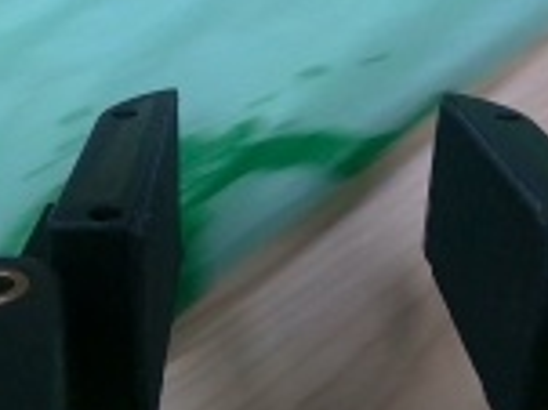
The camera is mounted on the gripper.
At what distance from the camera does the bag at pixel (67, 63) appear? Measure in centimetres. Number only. 13.4
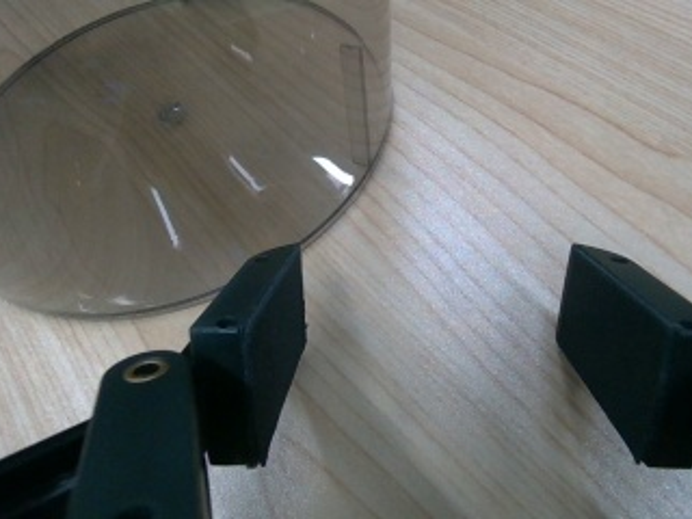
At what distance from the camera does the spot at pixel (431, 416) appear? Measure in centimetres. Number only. 9.9
